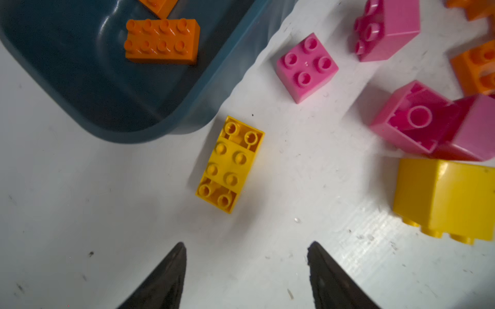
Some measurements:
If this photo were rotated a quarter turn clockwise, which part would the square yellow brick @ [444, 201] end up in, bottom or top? bottom
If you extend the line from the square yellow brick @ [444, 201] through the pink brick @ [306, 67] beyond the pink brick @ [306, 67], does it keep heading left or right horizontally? left
